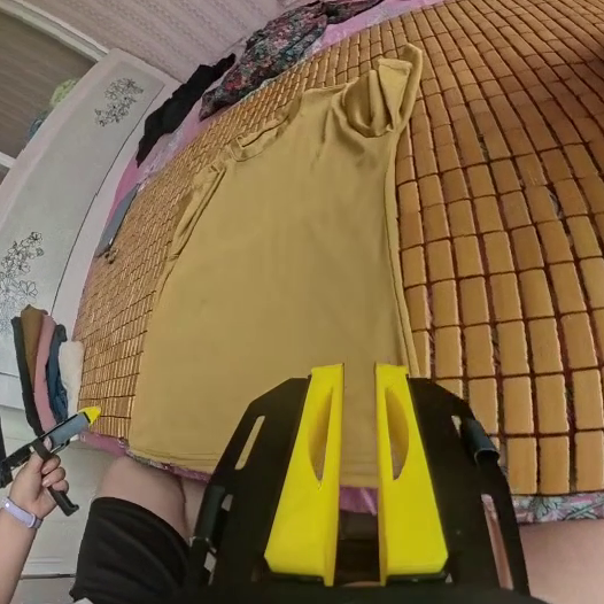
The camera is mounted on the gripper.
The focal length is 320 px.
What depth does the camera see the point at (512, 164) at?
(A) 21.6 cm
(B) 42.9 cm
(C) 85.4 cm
A
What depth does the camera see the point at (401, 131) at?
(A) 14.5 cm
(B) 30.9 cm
B
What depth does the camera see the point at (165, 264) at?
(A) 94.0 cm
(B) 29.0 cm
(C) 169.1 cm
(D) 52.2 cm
D
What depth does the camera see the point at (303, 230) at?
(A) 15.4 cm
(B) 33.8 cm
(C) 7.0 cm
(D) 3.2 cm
B
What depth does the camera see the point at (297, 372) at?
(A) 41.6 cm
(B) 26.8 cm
B
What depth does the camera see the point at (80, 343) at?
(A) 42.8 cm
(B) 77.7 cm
B
